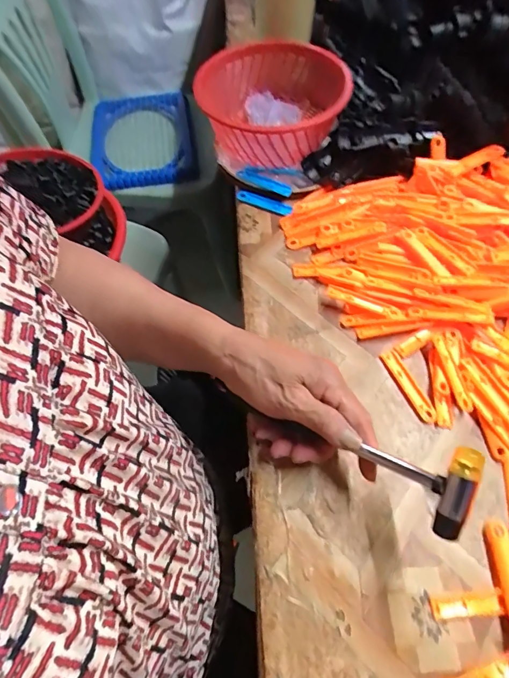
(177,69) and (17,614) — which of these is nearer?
(17,614)

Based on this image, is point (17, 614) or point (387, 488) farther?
point (387, 488)

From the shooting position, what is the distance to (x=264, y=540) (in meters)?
0.322

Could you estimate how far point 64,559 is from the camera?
0.647 feet

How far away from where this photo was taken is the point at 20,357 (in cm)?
21.9

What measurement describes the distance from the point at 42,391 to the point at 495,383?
0.366m

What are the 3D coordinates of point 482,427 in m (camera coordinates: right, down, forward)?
(0.202, 0.079, 0.361)

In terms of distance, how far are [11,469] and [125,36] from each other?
118.3 centimetres

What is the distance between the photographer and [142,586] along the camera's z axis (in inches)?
9.76

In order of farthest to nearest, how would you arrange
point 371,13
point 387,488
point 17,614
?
point 371,13 → point 387,488 → point 17,614

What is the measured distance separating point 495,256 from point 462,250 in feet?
0.101

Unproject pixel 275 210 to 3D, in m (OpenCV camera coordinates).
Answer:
(0.026, -0.159, 0.504)

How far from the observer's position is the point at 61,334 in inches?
9.77

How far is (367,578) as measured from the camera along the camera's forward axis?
0.308 m

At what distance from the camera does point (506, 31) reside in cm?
45.2

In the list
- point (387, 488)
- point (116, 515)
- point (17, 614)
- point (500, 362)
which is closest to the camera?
point (17, 614)

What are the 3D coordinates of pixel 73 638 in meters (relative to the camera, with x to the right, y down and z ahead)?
(-0.084, 0.139, 0.190)

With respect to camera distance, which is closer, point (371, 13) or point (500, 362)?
point (500, 362)

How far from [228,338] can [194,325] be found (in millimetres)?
36

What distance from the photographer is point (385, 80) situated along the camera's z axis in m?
0.509

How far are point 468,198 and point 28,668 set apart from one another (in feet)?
1.689

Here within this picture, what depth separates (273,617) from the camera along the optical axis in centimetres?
29.6
